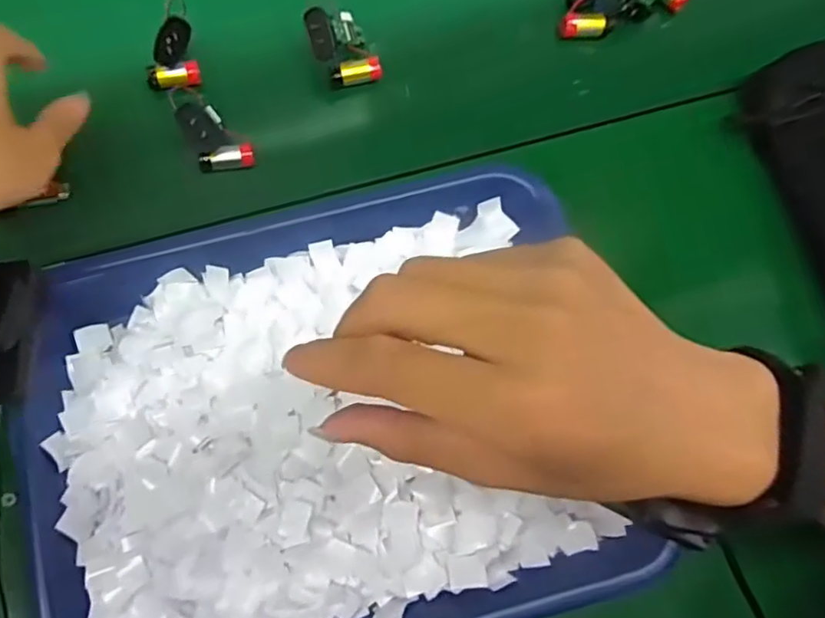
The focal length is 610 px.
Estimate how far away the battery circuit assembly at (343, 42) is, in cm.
42.5
